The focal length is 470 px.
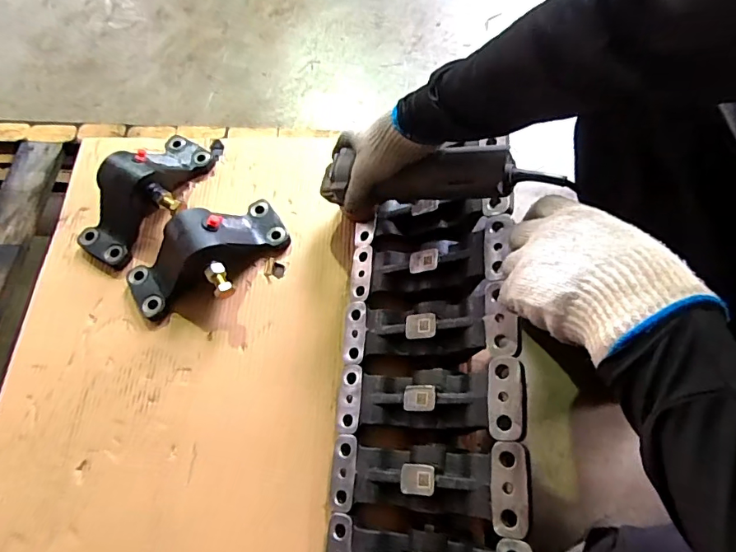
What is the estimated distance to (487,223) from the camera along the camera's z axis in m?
0.554

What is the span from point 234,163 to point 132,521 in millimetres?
506

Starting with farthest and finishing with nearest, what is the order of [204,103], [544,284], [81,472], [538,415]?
1. [204,103]
2. [538,415]
3. [81,472]
4. [544,284]

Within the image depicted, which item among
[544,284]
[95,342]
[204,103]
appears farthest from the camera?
[204,103]

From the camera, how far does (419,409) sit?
1.708ft

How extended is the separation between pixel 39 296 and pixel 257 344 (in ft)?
1.064

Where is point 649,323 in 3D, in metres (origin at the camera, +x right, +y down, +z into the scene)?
(0.149, 0.025, 0.249)

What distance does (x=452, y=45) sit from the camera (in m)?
0.968

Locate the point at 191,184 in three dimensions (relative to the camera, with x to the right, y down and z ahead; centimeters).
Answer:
(-27.0, -14.0, 71.9)

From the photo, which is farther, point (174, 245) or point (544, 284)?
point (174, 245)

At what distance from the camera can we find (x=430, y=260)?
58.0 cm

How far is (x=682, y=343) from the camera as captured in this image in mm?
239

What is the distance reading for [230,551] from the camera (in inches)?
21.96

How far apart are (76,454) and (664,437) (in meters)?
0.630

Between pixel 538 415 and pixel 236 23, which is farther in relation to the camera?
pixel 236 23

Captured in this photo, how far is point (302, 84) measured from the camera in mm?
940

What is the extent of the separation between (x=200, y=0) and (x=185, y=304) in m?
0.739

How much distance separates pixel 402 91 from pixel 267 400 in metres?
0.652

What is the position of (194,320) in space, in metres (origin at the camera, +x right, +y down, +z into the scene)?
(-0.236, 0.060, 0.642)

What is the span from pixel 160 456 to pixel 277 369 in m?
0.174

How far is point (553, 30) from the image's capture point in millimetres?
326

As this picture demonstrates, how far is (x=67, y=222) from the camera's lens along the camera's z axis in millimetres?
703
